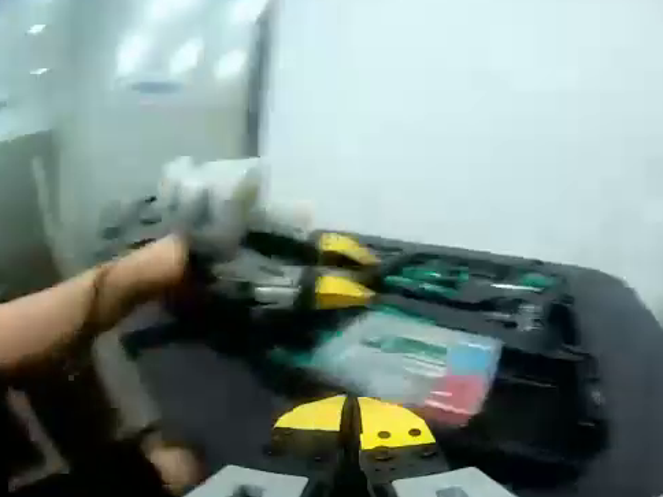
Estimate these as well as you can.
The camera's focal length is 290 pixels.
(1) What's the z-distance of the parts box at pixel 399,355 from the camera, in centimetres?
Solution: 17.5 cm
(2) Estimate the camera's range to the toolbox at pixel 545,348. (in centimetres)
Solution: 19.0 cm
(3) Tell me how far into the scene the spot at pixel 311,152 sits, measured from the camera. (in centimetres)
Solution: 94.1 cm
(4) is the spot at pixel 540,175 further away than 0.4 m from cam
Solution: yes
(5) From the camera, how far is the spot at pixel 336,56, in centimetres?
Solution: 81.2 cm
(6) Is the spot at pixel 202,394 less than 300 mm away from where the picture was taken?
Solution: yes
